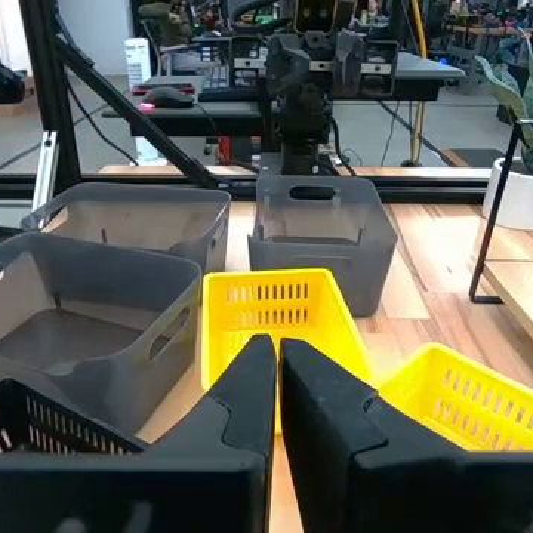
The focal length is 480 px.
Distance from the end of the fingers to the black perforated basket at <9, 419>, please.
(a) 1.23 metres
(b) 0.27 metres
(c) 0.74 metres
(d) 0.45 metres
(b) 0.27 metres
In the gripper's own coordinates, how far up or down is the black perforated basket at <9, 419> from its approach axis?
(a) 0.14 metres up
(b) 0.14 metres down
(b) 0.14 metres down
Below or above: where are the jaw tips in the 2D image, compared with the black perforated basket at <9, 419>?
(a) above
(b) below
(a) above
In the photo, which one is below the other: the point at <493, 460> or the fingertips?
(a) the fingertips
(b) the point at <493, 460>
(b) the point at <493, 460>
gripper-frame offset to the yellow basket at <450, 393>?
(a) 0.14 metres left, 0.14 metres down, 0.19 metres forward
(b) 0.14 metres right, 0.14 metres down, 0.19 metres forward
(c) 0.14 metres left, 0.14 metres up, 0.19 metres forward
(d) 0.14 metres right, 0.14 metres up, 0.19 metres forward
(b) 0.14 metres right, 0.14 metres down, 0.19 metres forward
